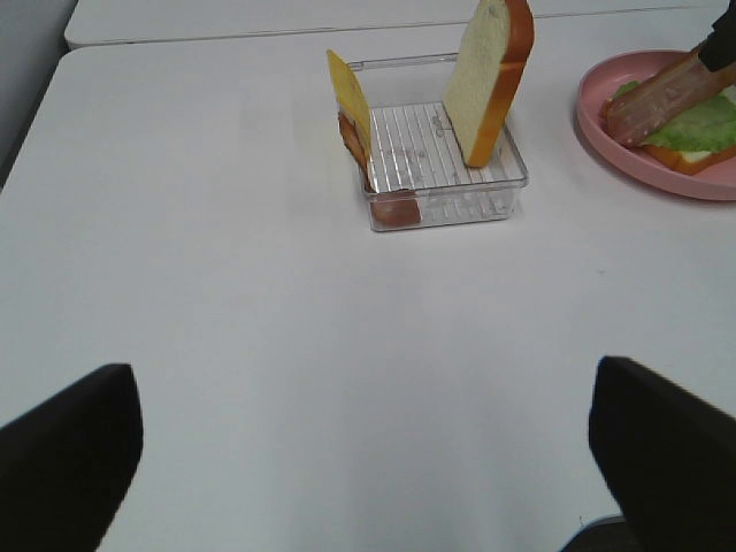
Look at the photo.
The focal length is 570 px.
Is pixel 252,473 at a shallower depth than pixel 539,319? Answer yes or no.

Yes.

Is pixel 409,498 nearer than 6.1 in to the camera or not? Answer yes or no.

No.

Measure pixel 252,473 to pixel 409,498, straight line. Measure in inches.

About 3.8 in.

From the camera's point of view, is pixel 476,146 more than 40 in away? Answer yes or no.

No.

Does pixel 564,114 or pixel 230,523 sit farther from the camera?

Pixel 564,114.

